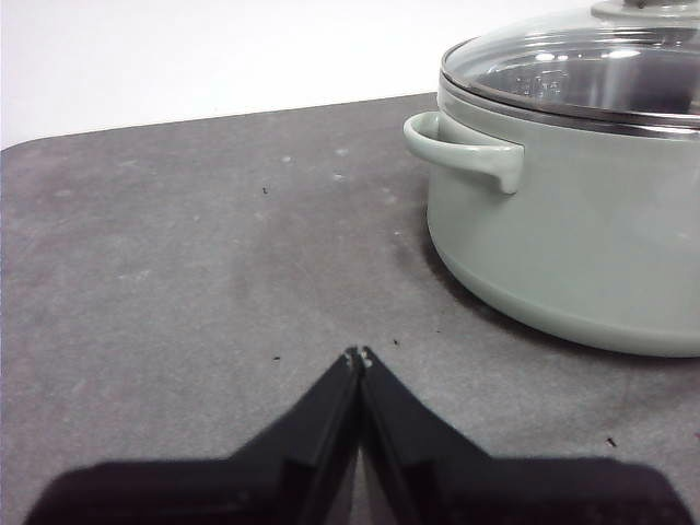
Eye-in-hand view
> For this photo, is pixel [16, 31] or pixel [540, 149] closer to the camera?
pixel [540, 149]
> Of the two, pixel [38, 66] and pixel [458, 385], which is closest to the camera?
pixel [458, 385]
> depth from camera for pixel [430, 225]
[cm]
34.5 centimetres
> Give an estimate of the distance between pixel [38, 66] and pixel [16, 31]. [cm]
4.6 centimetres
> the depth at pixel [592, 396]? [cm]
26.0 centimetres
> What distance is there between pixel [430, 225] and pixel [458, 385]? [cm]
11.9 centimetres
